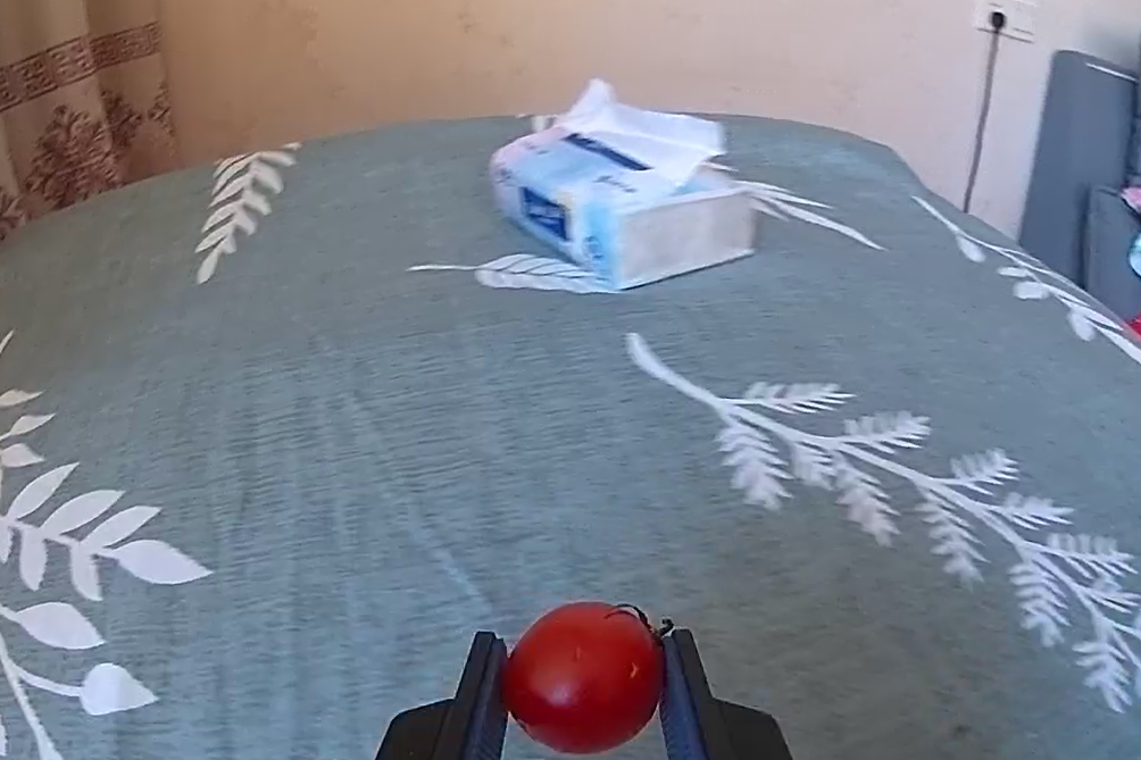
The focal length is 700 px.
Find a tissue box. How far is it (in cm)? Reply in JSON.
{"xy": [567, 188], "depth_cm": 33.2}
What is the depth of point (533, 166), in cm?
35.9
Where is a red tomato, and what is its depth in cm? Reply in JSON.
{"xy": [586, 675], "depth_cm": 10.9}
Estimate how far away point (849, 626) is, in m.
0.194
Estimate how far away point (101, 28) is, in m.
0.682
